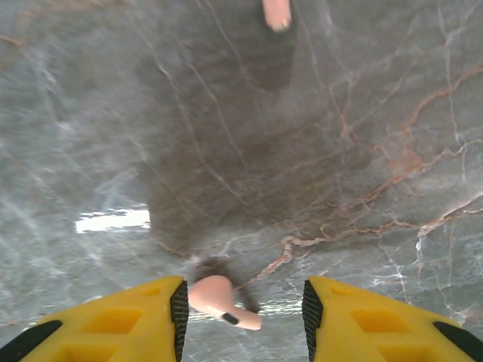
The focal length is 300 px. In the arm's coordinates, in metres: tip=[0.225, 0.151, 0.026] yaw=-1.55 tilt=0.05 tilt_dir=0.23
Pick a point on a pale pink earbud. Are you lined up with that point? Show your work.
Pale pink earbud: at (277, 11)
Going straight down, the gripper lands at: (246, 260)
Error right in the image ≈ 0.008 m
Error up in the image ≈ 0.078 m
Image right, in the arm's axes = (cos(yaw), sin(yaw)) = (cos(-1.55), sin(-1.55)) = (0.021, -1.000)
Image up, in the arm's axes = (-sin(yaw), cos(yaw)) = (1.000, 0.021)
Move = error right × image right + error up × image up = 0.008 × (0.021, -1.000) + 0.078 × (1.000, 0.021) = (0.078, -0.006) m
Target = tip + move = (0.225, 0.151) + (0.078, -0.006) = (0.303, 0.145) m
Distance to move = √(0.078² + (-0.006)²) = 0.078 m
Lined up (within 0.02 m)? 0.078 ≥ 0.02, so no
